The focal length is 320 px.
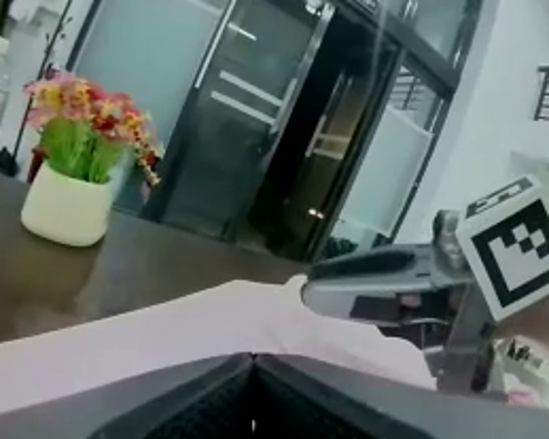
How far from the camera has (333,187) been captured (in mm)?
3084

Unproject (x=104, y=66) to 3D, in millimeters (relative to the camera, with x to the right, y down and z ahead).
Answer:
(-1245, -1123, 2017)

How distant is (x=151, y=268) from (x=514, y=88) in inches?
179.70

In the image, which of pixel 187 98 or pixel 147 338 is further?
pixel 187 98

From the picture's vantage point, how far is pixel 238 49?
7.622 ft

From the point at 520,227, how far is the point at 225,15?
253.9cm

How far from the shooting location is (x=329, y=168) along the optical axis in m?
3.132

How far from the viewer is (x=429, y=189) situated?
10.874 feet

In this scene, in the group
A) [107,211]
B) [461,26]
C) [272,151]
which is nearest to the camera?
[107,211]

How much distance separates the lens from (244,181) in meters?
2.701

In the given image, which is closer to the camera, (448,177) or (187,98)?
(187,98)

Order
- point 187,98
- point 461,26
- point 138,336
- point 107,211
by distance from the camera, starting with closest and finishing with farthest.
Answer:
point 138,336 < point 107,211 < point 187,98 < point 461,26

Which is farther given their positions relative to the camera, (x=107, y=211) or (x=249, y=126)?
(x=249, y=126)

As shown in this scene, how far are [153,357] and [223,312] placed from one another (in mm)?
116

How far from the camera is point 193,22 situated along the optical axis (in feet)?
7.033

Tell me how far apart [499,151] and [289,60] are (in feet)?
9.348

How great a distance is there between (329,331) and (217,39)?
2.363 m

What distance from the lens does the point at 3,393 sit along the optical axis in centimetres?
13.2

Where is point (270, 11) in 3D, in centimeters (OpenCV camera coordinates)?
(-1.2, -169.3, 231.0)

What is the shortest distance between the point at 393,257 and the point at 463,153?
3.632 metres

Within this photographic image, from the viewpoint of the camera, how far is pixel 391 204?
3488mm

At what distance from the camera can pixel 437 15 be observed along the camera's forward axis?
304.5 cm

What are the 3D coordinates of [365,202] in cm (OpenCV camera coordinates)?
(96.8, -17.3, 335.6)
